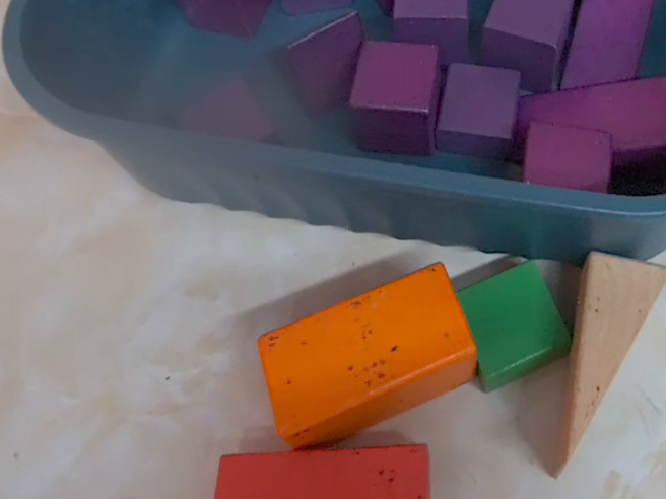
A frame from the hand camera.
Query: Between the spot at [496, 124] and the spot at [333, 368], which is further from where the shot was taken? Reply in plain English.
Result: Of the spot at [333, 368] and the spot at [496, 124], the more distant from the viewpoint is the spot at [496, 124].
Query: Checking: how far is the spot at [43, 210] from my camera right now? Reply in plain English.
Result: Relative to the camera, the spot at [43, 210] sits at a depth of 28.3 cm.
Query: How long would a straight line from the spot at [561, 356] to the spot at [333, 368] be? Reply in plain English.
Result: The distance of the spot at [561, 356] from the spot at [333, 368] is about 7.2 cm.
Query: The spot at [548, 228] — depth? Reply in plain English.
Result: The distance from the camera to the spot at [548, 228] comes out to 19.8 cm.
